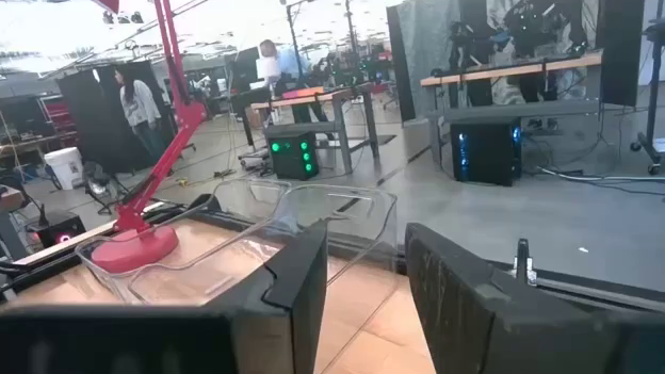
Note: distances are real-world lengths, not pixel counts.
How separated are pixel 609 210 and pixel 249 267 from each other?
2.365 m

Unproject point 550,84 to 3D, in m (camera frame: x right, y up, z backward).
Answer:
(1.677, 0.787, -2.621)

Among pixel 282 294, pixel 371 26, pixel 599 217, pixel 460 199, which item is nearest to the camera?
pixel 282 294

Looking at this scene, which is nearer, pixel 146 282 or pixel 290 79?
pixel 146 282

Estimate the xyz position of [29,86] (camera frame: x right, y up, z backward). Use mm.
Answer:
(-3425, 1133, -3829)

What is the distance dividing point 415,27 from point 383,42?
0.362 m

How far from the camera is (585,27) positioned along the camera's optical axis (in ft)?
7.655

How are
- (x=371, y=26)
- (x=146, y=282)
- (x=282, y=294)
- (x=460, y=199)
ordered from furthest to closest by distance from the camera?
1. (x=371, y=26)
2. (x=460, y=199)
3. (x=146, y=282)
4. (x=282, y=294)

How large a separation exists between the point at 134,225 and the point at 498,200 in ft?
7.819

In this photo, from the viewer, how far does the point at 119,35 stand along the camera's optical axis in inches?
158.05

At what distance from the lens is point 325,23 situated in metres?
3.639

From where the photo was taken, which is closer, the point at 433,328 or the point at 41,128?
the point at 433,328

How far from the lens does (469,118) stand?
272.1cm

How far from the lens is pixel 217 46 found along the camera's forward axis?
13.120 feet

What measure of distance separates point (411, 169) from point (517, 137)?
1.017 metres

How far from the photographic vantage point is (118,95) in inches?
157.19

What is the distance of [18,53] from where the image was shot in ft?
12.216

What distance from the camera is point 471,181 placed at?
9.280 ft

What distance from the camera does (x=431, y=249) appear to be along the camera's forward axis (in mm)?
85

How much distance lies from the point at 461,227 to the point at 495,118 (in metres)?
0.997

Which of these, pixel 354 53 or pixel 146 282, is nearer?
pixel 146 282

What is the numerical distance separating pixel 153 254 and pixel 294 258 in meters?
0.604

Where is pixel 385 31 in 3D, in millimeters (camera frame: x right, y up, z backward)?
(539, 1588, -3489)
